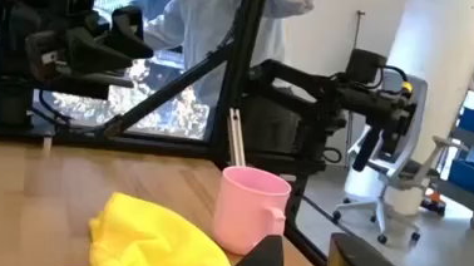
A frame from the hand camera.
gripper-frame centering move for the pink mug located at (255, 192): left 0.026 meters and down 0.117 meters
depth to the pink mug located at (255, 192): 0.465 meters
